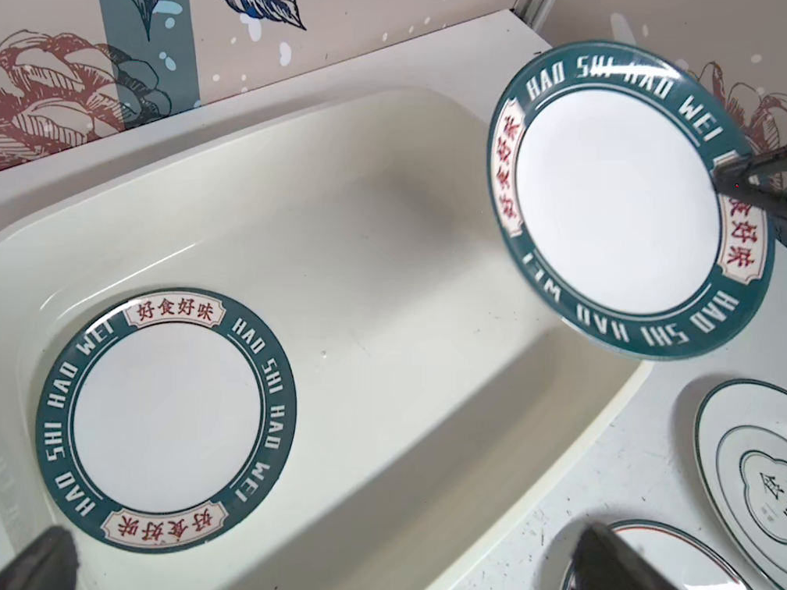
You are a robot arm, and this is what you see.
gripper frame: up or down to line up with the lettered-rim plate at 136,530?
down

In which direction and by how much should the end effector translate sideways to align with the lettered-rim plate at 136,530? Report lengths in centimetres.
11.9 cm left

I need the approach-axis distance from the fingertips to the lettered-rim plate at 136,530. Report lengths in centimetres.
17.2 cm

